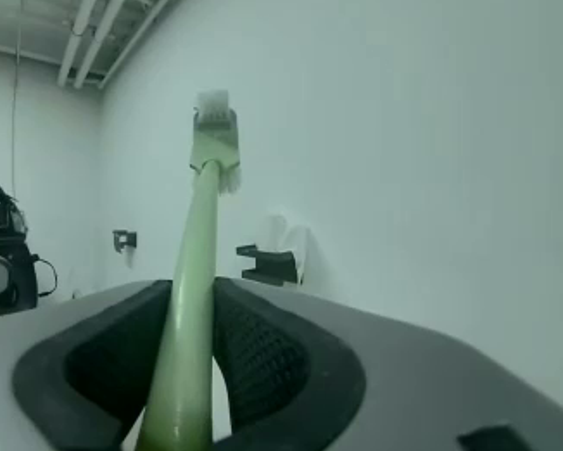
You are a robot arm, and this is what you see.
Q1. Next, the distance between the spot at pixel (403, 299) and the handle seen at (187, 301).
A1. 61.9 centimeters

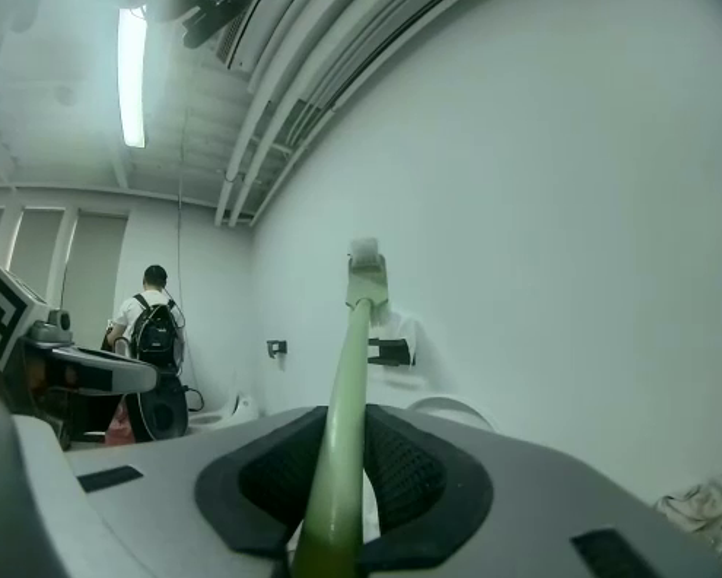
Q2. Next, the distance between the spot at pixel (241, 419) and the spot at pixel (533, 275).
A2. 201.8 centimeters

